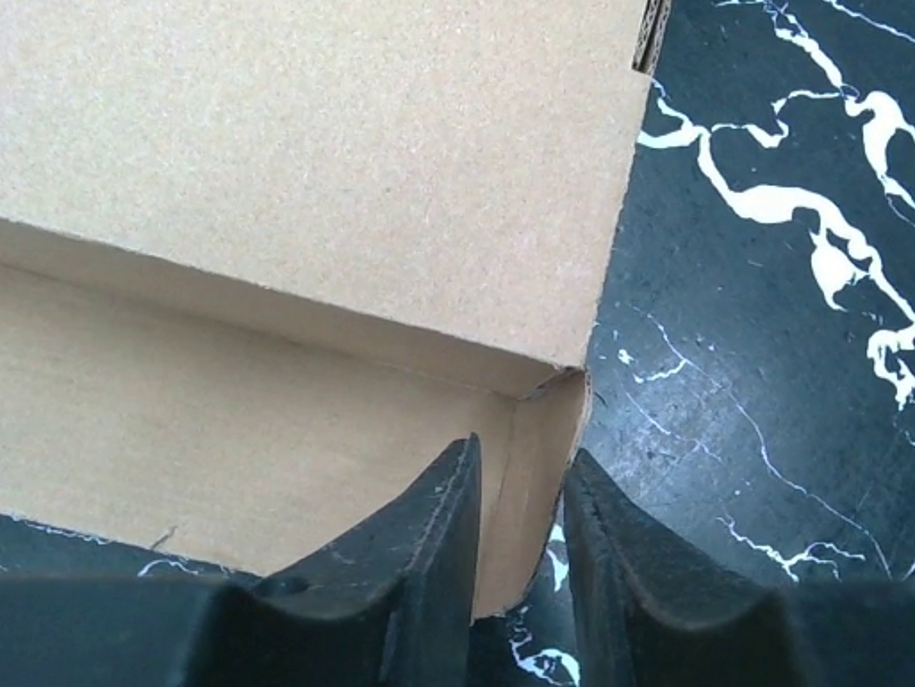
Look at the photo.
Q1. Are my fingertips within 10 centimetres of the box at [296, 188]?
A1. Yep.

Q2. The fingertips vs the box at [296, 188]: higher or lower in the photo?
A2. Lower.

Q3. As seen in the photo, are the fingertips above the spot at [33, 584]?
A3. Yep.

